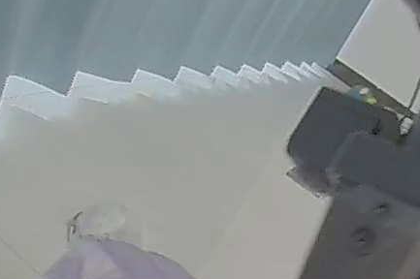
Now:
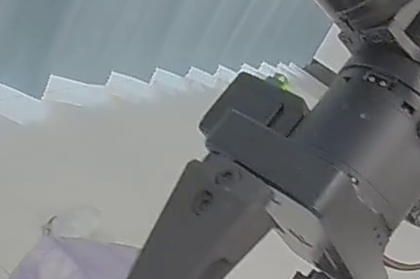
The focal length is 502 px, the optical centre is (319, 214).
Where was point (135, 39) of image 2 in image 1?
[161, 36]
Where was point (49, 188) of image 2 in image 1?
[76, 184]
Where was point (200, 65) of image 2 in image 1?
[225, 63]
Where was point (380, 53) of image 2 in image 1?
moved
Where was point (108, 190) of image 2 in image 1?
[134, 187]
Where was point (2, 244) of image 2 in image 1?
[29, 239]
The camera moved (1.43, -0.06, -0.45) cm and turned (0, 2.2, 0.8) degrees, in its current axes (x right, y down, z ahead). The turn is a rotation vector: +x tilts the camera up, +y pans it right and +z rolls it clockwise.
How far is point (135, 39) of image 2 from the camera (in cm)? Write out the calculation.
Same point in image 1: (161, 36)
Lens distortion: too large to triangulate
Depth by eye ~ 110.7 cm
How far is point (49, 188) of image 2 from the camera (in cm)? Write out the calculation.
Same point in image 1: (76, 184)
Lens distortion: too large to triangulate
Depth by eye ~ 76.1 cm
